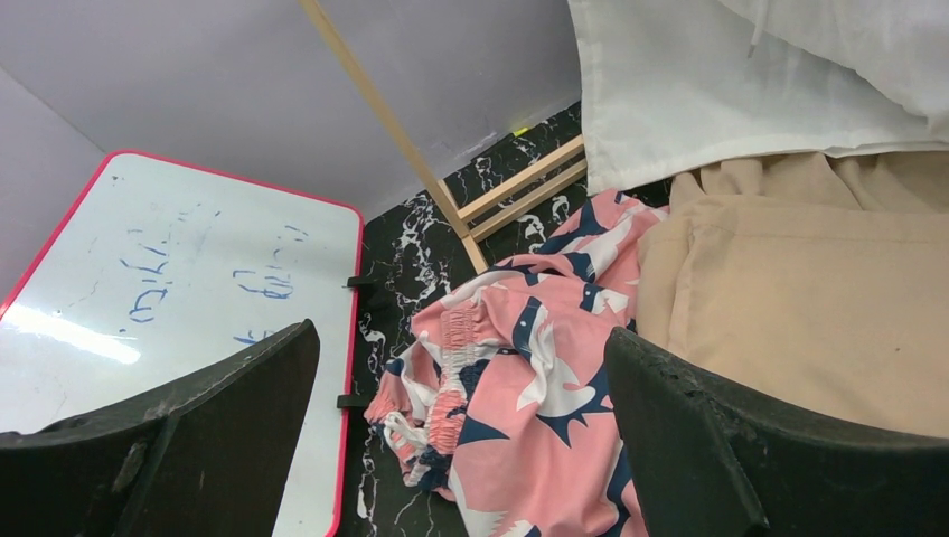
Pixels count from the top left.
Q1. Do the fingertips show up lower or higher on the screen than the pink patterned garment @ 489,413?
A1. higher

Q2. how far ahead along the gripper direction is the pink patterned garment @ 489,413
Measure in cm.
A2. 6.0

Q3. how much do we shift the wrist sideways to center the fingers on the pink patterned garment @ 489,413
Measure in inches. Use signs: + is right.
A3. 0.7

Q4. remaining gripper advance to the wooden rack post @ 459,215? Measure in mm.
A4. 321

